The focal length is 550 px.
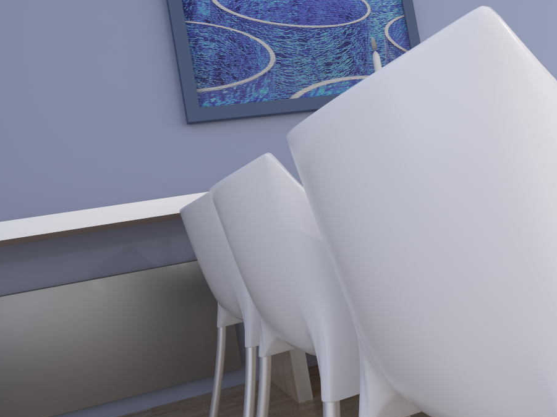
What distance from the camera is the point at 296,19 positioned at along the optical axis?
263 cm

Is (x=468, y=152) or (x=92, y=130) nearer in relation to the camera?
(x=468, y=152)

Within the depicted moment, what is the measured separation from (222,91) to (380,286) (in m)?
2.08

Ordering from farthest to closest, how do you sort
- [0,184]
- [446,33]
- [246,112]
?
[246,112]
[0,184]
[446,33]

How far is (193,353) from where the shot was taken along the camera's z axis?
235 centimetres

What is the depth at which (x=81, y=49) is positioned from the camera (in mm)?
2401

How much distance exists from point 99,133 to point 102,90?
0.19 metres

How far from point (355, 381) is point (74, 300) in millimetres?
1623

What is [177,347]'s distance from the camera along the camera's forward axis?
2332 mm

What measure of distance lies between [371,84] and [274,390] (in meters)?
2.02

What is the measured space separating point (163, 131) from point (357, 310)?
2.00 meters

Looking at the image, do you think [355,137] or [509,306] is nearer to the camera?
[509,306]

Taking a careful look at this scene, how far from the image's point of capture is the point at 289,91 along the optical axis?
2584 mm

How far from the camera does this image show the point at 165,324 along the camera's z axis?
91.7 inches

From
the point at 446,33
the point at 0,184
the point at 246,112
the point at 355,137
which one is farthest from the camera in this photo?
the point at 246,112

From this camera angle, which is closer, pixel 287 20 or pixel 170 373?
pixel 170 373

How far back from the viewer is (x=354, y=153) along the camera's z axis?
0.50 meters

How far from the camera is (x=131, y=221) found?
79.7 inches

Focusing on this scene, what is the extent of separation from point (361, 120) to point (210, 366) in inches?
81.4

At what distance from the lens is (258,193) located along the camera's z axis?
3.16ft

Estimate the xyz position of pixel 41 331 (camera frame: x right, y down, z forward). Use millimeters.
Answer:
(-935, 486, 2194)

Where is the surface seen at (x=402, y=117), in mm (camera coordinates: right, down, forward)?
(101, -74, 441)

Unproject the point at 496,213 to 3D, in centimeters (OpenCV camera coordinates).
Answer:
(16, 0, 41)
